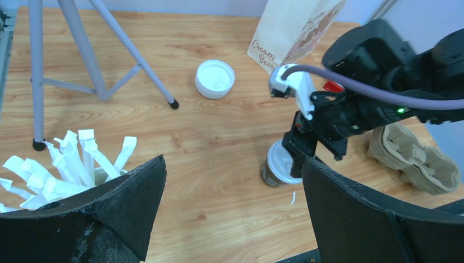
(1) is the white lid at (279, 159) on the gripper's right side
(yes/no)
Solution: yes
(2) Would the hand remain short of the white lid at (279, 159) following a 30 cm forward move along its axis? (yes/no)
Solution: no
